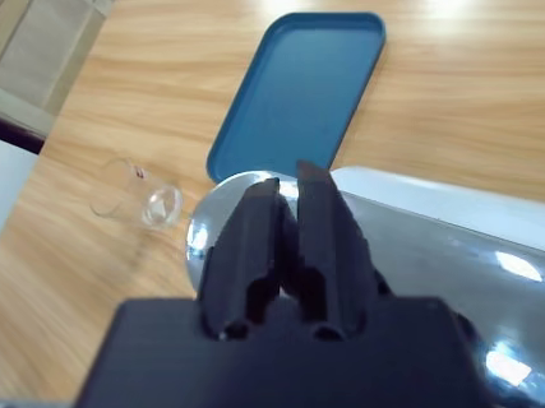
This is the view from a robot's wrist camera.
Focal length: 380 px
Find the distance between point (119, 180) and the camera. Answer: approx. 46.0cm
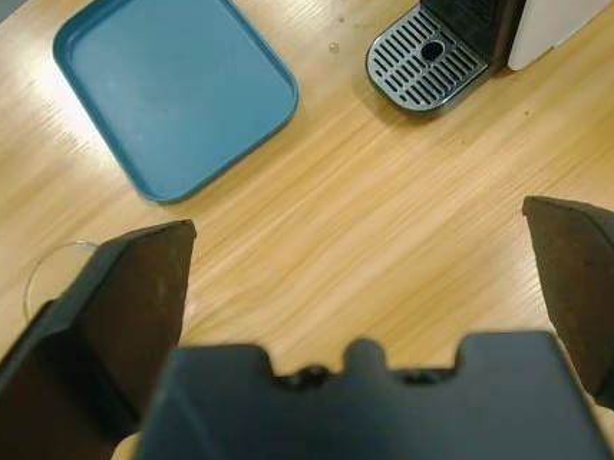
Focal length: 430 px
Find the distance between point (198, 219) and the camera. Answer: approx. 38.6cm
